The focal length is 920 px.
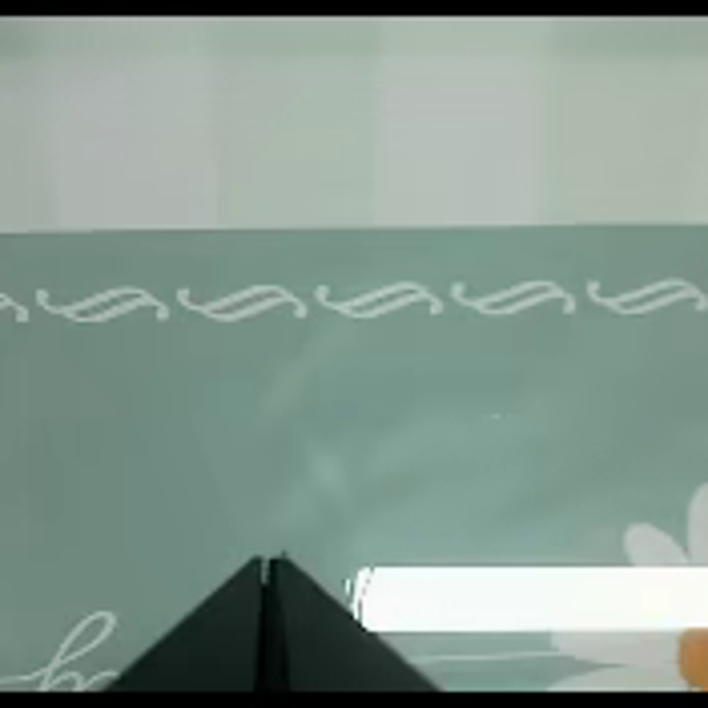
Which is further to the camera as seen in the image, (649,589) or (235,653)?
(649,589)

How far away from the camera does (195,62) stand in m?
0.235

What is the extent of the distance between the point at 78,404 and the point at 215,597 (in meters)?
0.110

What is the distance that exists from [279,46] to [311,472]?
0.392 feet

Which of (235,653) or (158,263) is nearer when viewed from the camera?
(235,653)

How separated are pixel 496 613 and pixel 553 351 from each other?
89 millimetres

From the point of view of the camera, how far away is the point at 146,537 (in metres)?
0.273

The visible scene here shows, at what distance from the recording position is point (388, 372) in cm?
26.8

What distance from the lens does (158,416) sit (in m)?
0.262

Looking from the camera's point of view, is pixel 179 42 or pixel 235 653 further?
pixel 179 42

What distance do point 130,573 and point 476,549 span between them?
10.8cm

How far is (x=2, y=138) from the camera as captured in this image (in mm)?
232

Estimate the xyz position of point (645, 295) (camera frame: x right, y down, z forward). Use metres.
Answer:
(0.082, -0.016, 0.272)

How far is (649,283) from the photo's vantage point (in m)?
0.271

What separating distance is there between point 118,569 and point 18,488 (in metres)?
0.040

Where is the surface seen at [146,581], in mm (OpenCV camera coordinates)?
(-64, 71, 278)

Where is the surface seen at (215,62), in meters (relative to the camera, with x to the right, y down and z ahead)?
(-0.035, -0.074, 0.235)

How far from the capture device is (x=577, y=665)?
31.4 centimetres

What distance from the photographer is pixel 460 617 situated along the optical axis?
0.299 m

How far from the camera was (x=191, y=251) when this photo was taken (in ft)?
0.815

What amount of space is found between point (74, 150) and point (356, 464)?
0.120 meters
